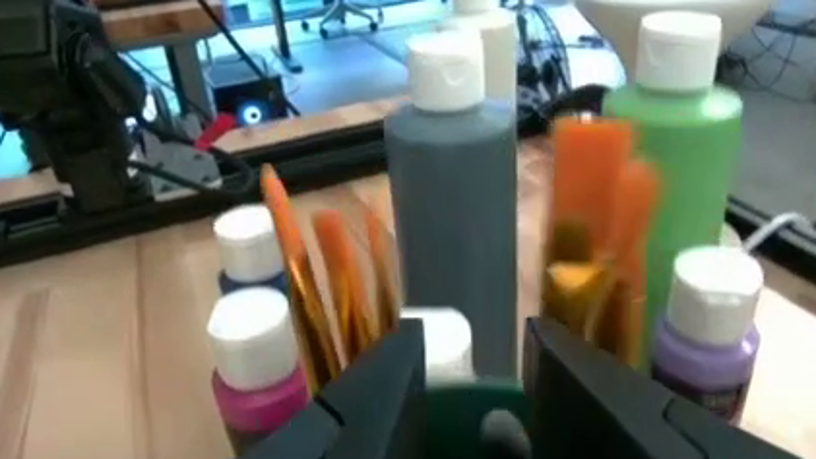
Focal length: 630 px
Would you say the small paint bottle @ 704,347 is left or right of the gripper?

Right

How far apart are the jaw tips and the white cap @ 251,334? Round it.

10 cm

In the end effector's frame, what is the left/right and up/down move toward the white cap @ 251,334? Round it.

Left by 6 cm / down by 4 cm

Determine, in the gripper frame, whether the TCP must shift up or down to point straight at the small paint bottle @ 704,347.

Down

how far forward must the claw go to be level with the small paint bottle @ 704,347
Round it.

8 cm

